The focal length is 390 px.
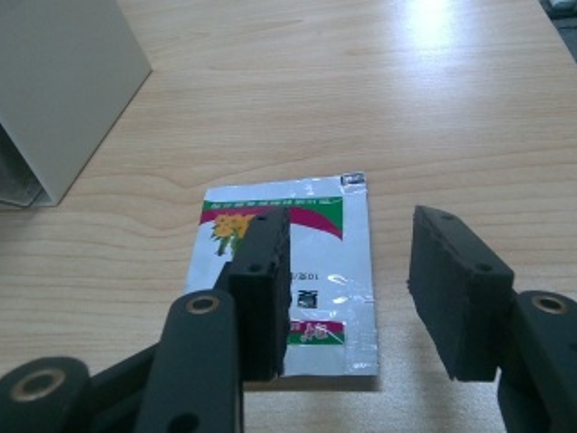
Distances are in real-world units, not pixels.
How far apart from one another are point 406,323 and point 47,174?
0.18m

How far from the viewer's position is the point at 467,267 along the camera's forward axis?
0.220ft

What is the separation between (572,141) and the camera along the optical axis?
15.5 centimetres

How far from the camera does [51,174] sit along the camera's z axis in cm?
20.2

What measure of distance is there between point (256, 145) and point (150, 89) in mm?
108

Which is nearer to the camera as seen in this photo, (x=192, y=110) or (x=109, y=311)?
(x=109, y=311)

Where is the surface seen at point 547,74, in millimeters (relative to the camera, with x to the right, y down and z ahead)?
(129, -70, 184)

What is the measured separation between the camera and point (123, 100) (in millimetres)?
252

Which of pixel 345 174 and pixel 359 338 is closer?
pixel 359 338

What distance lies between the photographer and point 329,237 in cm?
14.9

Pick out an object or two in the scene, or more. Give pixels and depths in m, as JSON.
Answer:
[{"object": "sachet", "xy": [325, 262], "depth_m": 0.142}]

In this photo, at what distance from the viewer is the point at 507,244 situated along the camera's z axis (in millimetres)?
134

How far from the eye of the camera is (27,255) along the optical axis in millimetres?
188

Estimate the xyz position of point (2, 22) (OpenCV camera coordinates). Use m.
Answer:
(-0.125, -0.085, 0.181)

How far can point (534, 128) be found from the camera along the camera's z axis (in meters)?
0.16

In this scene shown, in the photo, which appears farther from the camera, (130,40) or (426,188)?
(130,40)

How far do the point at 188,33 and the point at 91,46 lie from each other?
0.325 feet

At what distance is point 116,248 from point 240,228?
60 mm
